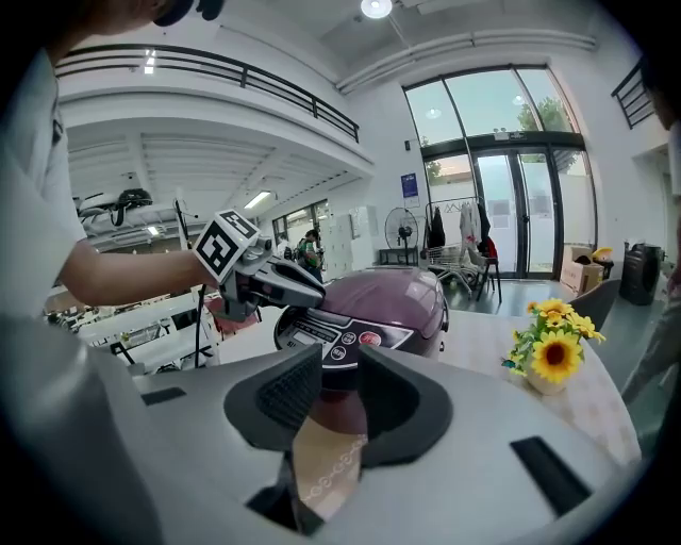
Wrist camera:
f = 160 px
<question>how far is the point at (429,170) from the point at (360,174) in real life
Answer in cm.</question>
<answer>Roughly 141.4 cm</answer>
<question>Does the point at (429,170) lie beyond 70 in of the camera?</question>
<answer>Yes</answer>
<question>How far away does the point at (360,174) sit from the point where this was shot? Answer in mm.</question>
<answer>Roughly 3071 mm</answer>
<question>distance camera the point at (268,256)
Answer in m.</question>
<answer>Roughly 0.252 m</answer>
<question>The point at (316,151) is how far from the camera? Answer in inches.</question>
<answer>Roughly 79.3 in</answer>
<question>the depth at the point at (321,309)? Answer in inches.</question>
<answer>Roughly 8.9 in</answer>
